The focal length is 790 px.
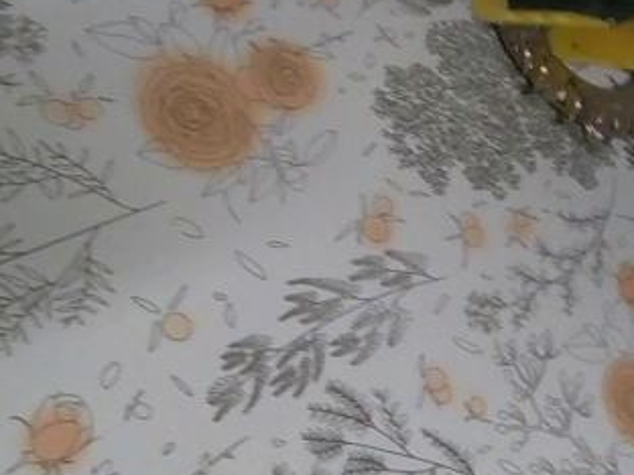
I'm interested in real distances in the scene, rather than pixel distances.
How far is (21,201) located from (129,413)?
7.1cm

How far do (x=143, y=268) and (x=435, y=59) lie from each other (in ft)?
0.56

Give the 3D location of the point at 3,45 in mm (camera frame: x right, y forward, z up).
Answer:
(-99, 253, 60)

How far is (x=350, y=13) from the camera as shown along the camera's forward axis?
33.4cm

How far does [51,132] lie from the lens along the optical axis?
25.0 centimetres

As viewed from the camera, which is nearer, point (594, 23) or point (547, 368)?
point (594, 23)

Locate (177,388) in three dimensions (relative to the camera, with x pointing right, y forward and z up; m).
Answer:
(-0.042, 0.240, -0.046)

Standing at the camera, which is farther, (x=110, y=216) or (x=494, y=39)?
(x=494, y=39)

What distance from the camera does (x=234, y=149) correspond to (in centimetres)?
28.1

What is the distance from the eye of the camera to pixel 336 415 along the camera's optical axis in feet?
0.86

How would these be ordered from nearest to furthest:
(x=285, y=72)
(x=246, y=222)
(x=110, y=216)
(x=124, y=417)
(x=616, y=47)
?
(x=124, y=417) → (x=110, y=216) → (x=246, y=222) → (x=285, y=72) → (x=616, y=47)

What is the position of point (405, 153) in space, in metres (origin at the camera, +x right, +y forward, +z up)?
(0.036, 0.321, 0.034)

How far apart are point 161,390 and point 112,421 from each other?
0.057ft

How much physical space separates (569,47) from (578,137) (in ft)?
0.14

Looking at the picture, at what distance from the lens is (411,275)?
0.30 m

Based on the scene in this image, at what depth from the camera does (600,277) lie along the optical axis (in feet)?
1.16

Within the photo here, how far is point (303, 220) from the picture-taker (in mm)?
285

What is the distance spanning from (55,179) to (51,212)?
11 mm

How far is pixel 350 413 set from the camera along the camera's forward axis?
0.27 m

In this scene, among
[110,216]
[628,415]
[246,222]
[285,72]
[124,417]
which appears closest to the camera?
[124,417]

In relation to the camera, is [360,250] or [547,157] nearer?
[360,250]

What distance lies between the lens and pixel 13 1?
260 mm

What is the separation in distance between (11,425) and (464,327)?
0.547 ft
